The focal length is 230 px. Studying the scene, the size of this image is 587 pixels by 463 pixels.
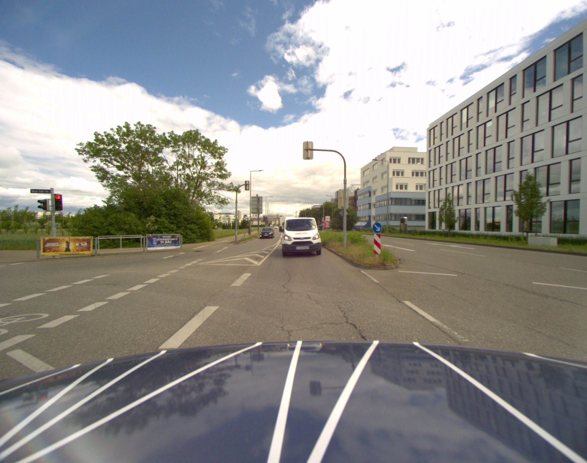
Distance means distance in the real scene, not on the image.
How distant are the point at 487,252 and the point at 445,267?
5.49 metres

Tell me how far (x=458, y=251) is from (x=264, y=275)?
11.1 meters

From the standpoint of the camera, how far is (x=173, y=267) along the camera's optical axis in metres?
9.60

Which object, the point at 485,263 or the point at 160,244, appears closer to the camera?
the point at 485,263

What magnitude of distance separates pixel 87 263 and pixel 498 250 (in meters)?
21.1

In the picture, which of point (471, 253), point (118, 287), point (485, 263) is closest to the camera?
point (118, 287)

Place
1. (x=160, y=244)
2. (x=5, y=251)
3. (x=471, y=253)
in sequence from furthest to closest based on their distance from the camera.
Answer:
(x=5, y=251), (x=160, y=244), (x=471, y=253)

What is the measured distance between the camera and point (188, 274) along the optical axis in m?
8.25

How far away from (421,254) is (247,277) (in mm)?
9133

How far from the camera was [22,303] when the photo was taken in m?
5.41

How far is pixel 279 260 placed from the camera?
10.9 m

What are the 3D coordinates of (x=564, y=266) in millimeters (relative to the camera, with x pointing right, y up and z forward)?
(9569, -1228, 7723)

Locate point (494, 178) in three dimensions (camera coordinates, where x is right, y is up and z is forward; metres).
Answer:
(23.79, 6.31, 25.92)

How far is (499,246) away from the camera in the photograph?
1301 cm

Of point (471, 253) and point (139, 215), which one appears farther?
point (139, 215)

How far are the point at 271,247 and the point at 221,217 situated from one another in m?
37.8

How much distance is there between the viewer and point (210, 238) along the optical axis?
91.0 feet

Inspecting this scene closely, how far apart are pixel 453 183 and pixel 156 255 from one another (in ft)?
123

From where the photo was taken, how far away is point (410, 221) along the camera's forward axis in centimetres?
5286

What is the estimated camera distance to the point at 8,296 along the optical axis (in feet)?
20.1

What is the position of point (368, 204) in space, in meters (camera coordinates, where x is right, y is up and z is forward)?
(22.63, 8.06, 67.42)

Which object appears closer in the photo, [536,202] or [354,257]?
[354,257]

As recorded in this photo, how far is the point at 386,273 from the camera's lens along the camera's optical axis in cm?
727
